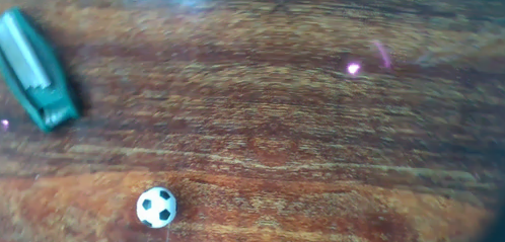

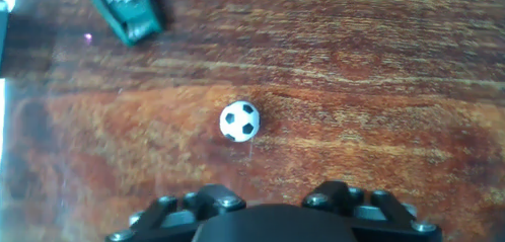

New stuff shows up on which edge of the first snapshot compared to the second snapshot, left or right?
right
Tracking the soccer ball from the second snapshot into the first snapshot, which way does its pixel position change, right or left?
left
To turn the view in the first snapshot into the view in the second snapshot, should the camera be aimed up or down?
down
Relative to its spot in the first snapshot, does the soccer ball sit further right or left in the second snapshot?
right
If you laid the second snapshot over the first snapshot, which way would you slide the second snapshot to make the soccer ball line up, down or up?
down
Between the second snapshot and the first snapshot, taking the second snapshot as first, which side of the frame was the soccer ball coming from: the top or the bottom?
the top
